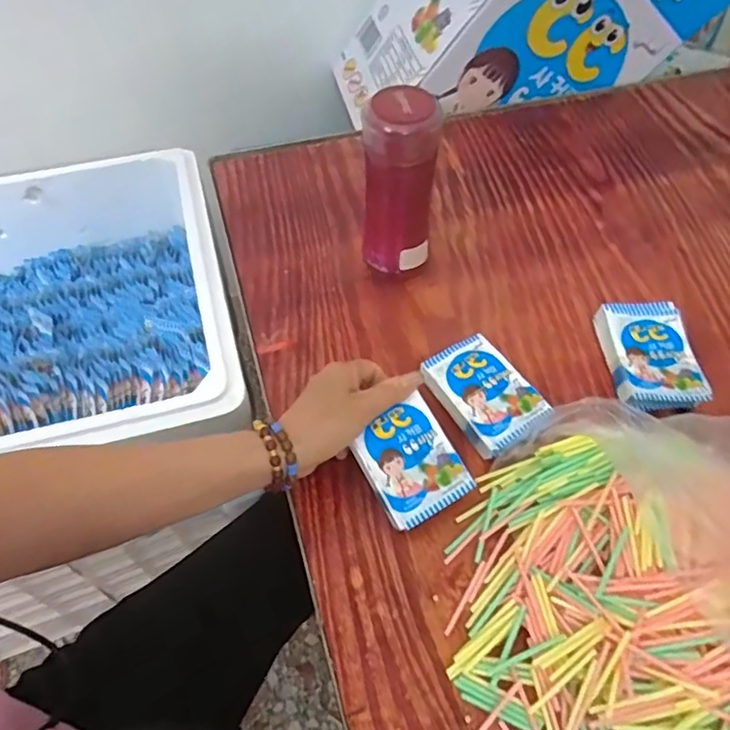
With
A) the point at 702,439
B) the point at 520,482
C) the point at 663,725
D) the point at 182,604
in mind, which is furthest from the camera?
the point at 182,604

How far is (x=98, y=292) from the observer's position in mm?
755

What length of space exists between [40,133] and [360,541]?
32.27 inches

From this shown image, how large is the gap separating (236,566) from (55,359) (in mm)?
321

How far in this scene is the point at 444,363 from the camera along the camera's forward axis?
1.735 ft

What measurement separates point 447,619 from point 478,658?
3.3cm

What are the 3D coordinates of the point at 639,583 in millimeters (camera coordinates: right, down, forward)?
(201, 160, 423)

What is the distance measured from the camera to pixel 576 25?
0.746 metres

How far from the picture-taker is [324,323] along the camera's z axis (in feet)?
1.935

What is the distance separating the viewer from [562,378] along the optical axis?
0.547 m

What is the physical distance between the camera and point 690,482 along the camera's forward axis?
429 millimetres

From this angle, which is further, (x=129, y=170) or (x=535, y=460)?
(x=129, y=170)

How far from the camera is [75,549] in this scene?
37.7cm

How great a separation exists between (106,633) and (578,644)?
0.434 meters

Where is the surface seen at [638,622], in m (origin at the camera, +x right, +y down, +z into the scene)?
(0.191, 0.180, 0.404)

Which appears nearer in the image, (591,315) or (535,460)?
(535,460)

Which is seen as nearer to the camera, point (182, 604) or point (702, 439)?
point (702, 439)

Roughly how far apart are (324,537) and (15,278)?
61.8 cm

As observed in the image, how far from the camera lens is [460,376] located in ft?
1.709

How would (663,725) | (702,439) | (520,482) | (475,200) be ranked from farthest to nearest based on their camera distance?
(475,200) → (520,482) → (702,439) → (663,725)

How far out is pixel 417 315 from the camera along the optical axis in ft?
1.955

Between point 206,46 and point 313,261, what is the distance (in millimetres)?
463

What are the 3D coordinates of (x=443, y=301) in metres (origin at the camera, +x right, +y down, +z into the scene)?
(0.082, -0.066, 0.604)
